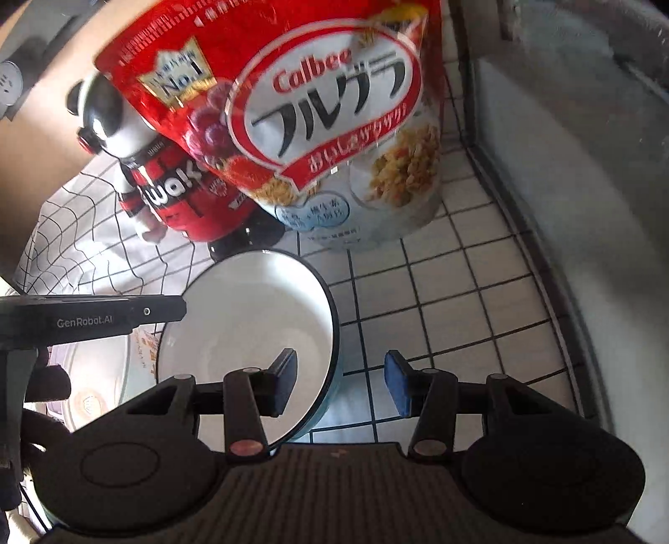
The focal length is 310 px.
Input: distance from camera to the grey basin wall at (x=586, y=209) in millimetres?
Output: That's 119 mm.
Input: Verify: the red cereal bag at (x=314, y=125) has smaller depth from the camera than the patterned dish at (x=100, y=376).
Output: yes
Input: how far is the red cereal bag at (x=314, y=125) from pixel (x=519, y=400) in real life
[millimetres]
Output: About 186 mm.
Input: How far is pixel (x=144, y=87) from me, looking through this camera in millimetres?
Output: Roughly 138 mm from the viewpoint.
Input: From the viewpoint of this shot, is pixel (x=265, y=21) under 83 mm away?
Output: no
Input: how far away is pixel (x=307, y=496) from the camera in this shot
[millimetres]
Output: Somewhere near 44 mm.
